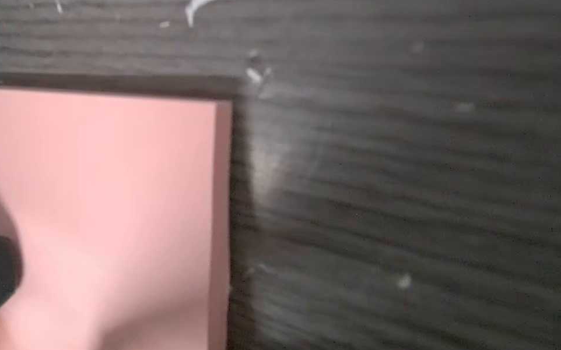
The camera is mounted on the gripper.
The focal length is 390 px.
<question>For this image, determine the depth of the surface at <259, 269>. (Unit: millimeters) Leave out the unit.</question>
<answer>83</answer>
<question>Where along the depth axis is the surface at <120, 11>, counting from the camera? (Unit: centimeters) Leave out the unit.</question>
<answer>7.3</answer>
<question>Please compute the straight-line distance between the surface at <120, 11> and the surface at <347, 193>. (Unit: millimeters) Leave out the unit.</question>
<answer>54</answer>
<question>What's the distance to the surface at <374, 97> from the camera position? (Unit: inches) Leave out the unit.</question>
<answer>2.6</answer>
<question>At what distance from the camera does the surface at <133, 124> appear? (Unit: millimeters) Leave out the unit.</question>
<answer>74</answer>
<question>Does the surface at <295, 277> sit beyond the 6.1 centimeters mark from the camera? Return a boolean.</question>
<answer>True</answer>
